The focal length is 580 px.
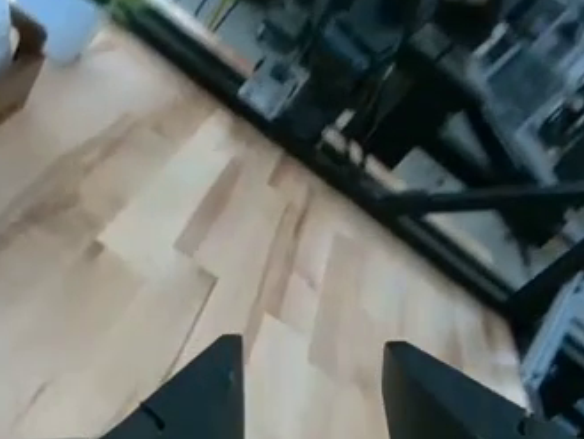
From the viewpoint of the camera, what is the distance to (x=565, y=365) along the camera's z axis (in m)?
0.737

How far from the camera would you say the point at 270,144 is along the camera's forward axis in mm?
664

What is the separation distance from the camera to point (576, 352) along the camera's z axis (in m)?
0.748

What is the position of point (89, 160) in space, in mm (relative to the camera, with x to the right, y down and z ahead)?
(-154, -44, 435)

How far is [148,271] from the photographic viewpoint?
1.277 feet

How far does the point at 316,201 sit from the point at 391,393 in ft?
1.756

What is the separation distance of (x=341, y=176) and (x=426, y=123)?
38.3 centimetres

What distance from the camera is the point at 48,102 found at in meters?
0.456

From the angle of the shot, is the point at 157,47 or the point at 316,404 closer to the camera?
the point at 316,404

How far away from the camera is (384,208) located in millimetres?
693

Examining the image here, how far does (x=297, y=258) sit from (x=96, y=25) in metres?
0.263

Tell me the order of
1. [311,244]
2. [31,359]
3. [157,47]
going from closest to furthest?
1. [31,359]
2. [311,244]
3. [157,47]

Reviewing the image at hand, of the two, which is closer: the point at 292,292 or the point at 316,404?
the point at 316,404

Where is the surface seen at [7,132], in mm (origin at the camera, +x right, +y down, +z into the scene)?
(-200, -61, 400)

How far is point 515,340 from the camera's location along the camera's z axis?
708 mm

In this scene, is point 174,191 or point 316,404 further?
point 174,191

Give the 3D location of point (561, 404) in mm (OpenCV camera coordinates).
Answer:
(359, 246, 760)

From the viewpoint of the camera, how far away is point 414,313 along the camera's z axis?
0.591m

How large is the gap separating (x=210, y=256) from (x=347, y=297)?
0.149 m

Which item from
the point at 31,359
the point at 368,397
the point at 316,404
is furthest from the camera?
the point at 368,397

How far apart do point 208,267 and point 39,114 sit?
6.87 inches

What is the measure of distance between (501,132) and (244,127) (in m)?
0.582

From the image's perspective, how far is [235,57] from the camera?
74.3 centimetres
